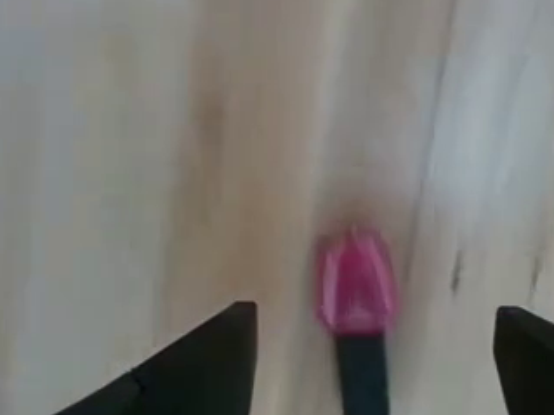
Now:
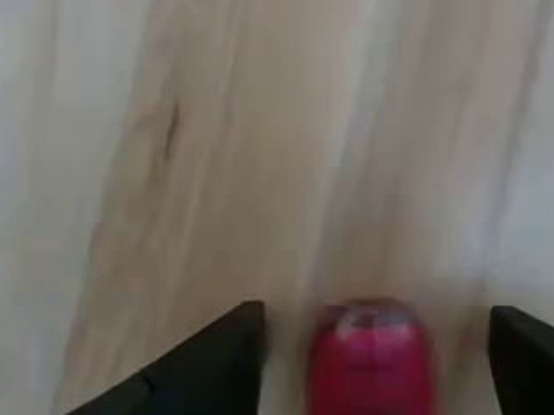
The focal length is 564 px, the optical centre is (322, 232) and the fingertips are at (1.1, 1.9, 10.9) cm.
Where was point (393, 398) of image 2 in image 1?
[369, 284]
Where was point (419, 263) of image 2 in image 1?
[380, 188]
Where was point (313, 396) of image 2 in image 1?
[322, 288]
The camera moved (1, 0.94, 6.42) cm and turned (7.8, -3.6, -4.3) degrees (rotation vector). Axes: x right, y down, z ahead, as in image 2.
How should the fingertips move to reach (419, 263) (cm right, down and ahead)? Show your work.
Match in image 1: (380, 188)
Lens distortion: small
With the camera's turn undone = (380, 188) rotated by (-7.8, 3.6, 4.3) degrees = (416, 271)
Disparity in y = 271 - 263 = 8 px, too small to triangulate
Estimated depth: about 11.6 cm
Right of the camera = (x - centre x) * depth / focal length = (419 - 322) * 11.6 / 564 = 2.0 cm
Down from the camera = (y - centre y) * depth / focal length = (263 - 232) * 11.6 / 564 = 0.6 cm
From the fingertips = (right, down, depth) - fingertips = (2.0, 0.6, 11.6) - (1.1, 1.9, 10.9) = (0.9, -1.3, 0.7) cm
Would closing now pinch that exact spot? maybe
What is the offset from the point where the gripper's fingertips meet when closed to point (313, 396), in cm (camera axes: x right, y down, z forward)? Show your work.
Match in image 1: (322, 288)
Lens distortion: small
With the camera's turn undone = (322, 288) rotated by (-7.8, 3.6, 4.3) degrees = (351, 368)
Disparity in x = 351 - 313 = 38 px
Pixels from centre = 351 - 322 = 29 px
Depth = (focal length * move right - pixels from centre * move ahead) / disparity = (564 * 1 - 29 * 6.42) / 38 = (564 - 186.18) / 38 = 377.82 / 38 = 9.9 cm
Right of the camera = (x - centre x) * depth / focal length = (313 - 322) * 9.9 / 564 = -0.2 cm
Down from the camera = (y - centre y) * depth / focal length = (396 - 232) * 9.9 / 564 = 2.9 cm
From the fingertips = (right, down, depth) - fingertips = (-0.2, 2.9, 9.9) - (1.1, 1.9, 10.9) = (-1.3, 1.0, -1.0) cm
Would closing now pinch that exact spot? yes
